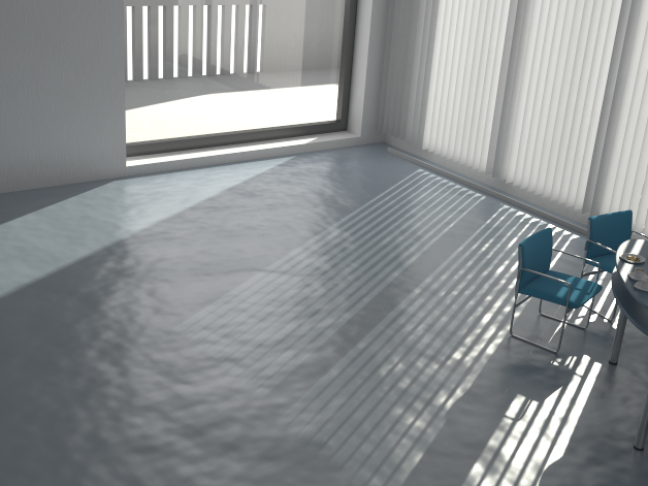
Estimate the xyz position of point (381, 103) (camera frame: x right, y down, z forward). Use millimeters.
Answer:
(682, -1651, 10870)

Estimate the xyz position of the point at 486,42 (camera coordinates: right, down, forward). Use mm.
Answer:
(1682, -2070, 9435)

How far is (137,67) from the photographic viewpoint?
9.31 meters

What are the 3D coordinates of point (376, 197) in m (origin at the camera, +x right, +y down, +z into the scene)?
(0.53, -0.46, 9.23)

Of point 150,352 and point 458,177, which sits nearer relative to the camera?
point 150,352

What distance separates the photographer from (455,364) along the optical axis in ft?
20.1

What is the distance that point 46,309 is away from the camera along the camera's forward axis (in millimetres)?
6493

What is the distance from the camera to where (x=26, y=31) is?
26.9 ft

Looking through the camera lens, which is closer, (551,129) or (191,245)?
(191,245)

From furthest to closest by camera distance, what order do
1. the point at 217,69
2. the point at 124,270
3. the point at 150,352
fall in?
the point at 217,69 > the point at 124,270 > the point at 150,352

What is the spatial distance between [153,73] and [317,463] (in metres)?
5.58

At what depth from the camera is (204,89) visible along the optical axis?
9.85 m

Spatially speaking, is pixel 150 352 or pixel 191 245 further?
pixel 191 245

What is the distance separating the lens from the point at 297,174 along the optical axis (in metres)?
9.73

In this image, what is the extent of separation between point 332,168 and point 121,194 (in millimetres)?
2395

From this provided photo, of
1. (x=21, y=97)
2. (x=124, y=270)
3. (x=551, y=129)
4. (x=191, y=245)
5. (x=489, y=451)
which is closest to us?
(x=489, y=451)

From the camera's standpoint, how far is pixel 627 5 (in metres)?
8.06

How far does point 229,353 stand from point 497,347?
1881 millimetres

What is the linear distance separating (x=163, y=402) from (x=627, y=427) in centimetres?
283

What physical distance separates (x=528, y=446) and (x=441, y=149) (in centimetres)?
537

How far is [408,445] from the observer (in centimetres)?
521

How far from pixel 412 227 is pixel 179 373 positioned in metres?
3.36

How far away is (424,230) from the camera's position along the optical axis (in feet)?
27.8
